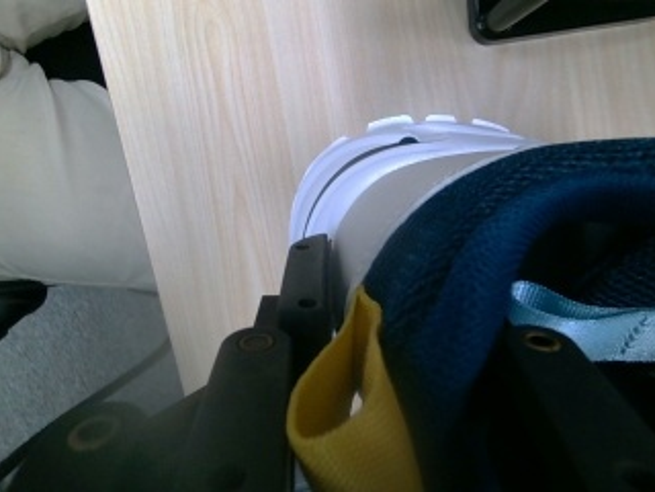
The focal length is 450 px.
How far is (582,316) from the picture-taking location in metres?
0.09

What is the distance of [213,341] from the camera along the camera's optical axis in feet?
1.04

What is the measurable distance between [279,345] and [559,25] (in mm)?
283

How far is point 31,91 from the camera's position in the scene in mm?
390

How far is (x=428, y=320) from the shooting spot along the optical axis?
73mm

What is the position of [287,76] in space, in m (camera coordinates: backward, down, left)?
(-0.283, -0.107, 0.025)

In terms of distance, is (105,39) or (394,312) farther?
(105,39)

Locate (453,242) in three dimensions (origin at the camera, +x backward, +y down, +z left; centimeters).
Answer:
(-7.7, -0.1, -2.2)

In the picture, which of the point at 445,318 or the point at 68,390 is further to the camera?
the point at 68,390

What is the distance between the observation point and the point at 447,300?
0.240 feet

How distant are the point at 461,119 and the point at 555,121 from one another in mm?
61

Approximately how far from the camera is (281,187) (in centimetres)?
29.6

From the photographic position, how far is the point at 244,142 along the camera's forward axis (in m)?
0.29

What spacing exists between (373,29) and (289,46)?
0.175 feet

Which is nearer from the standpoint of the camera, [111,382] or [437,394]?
[437,394]

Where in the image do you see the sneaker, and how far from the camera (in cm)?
(553, 206), 7.8 cm

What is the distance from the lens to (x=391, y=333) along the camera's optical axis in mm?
74

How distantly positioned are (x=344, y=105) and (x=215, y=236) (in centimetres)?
12.2
